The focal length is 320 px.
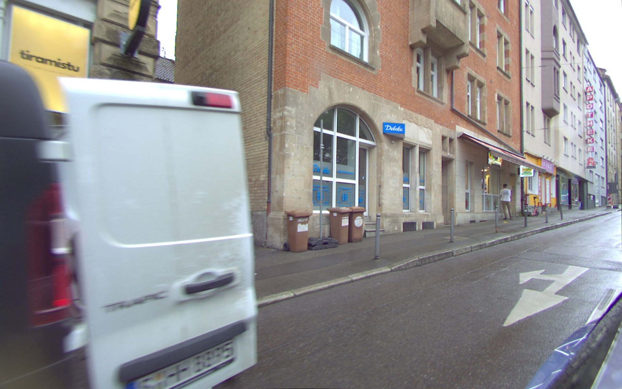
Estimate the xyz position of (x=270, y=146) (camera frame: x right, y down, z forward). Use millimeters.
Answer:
(-912, -1068, 8070)

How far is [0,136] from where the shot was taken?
1095mm

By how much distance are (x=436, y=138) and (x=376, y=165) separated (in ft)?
12.2

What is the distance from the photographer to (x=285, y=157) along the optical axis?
303 inches

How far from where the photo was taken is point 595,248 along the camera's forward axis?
29.6 ft

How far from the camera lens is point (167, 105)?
1500 mm

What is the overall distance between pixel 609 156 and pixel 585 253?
54620 millimetres

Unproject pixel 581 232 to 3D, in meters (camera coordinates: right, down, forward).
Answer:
(11.11, 1.61, 12.99)

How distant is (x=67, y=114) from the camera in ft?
4.06

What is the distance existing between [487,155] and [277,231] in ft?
42.7

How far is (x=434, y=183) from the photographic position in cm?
1246

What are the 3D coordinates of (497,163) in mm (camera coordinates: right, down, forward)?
(10055, -1371, 16949)

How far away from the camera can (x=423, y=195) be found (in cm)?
1257

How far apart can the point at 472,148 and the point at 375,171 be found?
23.1ft

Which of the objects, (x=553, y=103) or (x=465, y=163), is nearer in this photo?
(x=465, y=163)

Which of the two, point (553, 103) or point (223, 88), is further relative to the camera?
point (553, 103)

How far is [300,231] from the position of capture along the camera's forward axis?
7.21m

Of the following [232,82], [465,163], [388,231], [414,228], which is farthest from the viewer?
[465,163]

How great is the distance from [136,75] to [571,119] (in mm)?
36470

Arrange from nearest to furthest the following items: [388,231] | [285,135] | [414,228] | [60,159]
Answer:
[60,159], [285,135], [388,231], [414,228]

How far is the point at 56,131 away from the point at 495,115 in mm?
19355

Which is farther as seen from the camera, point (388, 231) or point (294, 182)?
point (388, 231)

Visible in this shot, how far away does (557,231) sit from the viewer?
13314 millimetres
